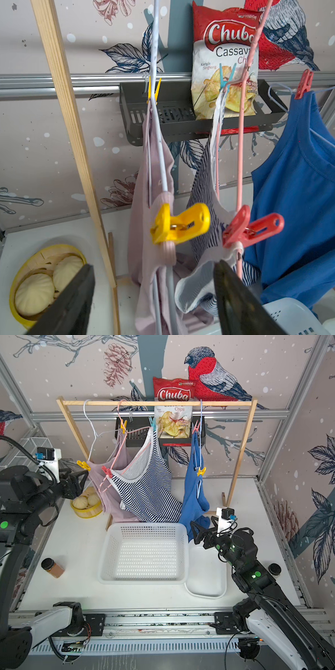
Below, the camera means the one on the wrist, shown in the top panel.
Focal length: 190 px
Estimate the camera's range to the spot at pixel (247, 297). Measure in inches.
2.8 inches

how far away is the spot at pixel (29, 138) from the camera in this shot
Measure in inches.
17.8 inches

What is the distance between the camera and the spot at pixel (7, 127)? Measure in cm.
41.5 centimeters

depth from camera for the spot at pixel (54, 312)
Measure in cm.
6.2 centimeters

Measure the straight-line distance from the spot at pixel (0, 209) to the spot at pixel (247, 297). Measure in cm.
70.5 centimeters

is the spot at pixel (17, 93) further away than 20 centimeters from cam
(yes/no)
yes

